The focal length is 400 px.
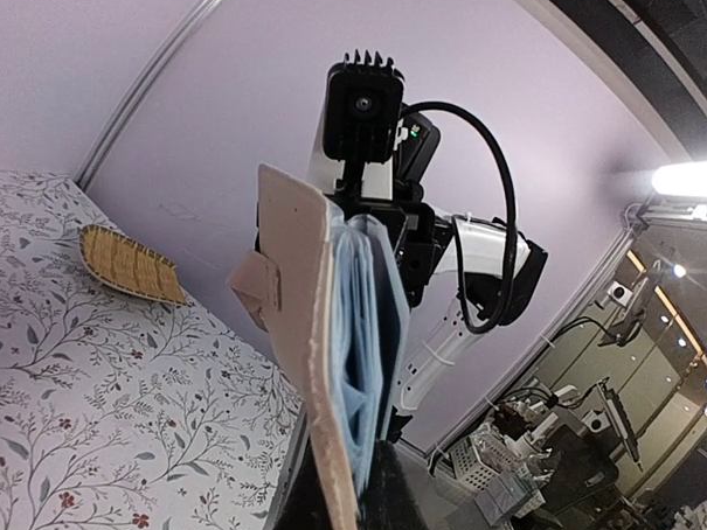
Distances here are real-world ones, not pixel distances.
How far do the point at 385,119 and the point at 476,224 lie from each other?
0.849ft

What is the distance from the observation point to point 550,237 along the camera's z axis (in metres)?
0.77

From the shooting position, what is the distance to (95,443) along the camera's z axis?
32.0 centimetres

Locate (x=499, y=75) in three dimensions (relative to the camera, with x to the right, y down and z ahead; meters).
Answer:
(0.304, -0.392, 0.724)

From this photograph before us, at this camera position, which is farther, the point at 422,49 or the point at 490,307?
the point at 422,49

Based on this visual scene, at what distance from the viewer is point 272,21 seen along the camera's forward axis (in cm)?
71.7

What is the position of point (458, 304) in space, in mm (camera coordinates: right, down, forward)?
(151, 56, 557)

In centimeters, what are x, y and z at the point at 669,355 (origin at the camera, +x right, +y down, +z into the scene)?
(350.2, 102.3, 338.9)

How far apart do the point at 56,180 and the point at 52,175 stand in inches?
0.75

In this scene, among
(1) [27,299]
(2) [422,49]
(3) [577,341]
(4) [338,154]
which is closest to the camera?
(4) [338,154]

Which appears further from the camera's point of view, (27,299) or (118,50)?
(118,50)

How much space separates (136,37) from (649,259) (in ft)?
3.82

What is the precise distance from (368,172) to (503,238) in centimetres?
27.8

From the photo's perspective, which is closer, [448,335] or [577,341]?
[448,335]

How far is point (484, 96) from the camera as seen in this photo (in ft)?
2.40

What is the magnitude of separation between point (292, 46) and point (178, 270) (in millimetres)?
530

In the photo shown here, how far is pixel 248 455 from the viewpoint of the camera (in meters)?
0.48

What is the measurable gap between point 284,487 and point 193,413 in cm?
15.7

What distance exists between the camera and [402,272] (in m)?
0.24

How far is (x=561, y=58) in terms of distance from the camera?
0.71m

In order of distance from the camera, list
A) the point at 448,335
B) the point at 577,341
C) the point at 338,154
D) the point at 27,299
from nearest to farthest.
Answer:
1. the point at 338,154
2. the point at 27,299
3. the point at 448,335
4. the point at 577,341

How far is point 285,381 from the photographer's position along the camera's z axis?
0.73 metres

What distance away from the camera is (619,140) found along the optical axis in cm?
73.1
